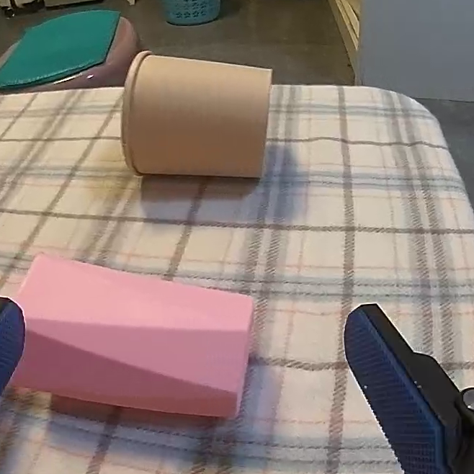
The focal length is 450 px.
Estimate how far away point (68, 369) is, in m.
0.162
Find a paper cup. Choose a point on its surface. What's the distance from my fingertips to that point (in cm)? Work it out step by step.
Where the fingertips would meet: at (190, 305), depth ~ 12.9 cm
Paper cup: at (192, 116), depth ~ 26.5 cm
Ahead = object depth - fingertip depth = 26.5 - 12.9 = 13.6 cm
Right of the fingertips ~ 0.2 cm
Down from the fingertips ~ -7.6 cm
Straight-line distance = sqrt(ahead**2 + right**2 + down**2) = sqrt(13.6**2 + 0.2**2 + (-7.6)**2) = 15.6 cm
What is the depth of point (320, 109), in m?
0.366
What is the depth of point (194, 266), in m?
0.254
